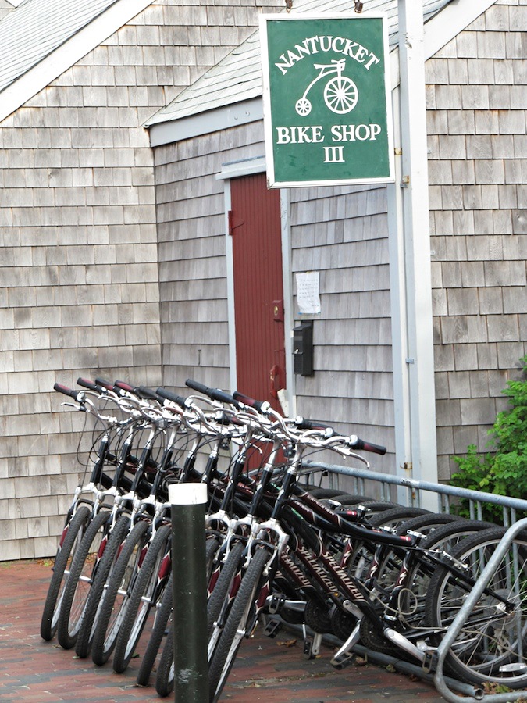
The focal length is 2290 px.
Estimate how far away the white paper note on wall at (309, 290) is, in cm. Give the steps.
Endpoints: (307, 271), (309, 315)
Real size ≈ 29.8 cm
Size in pixels = sqrt((309 - 307)^2 + (315 - 271)^2) = 44 px
Depth = focal length * real size / size in pixels = 2290 * 29.8 / 44 = 1551.0 cm
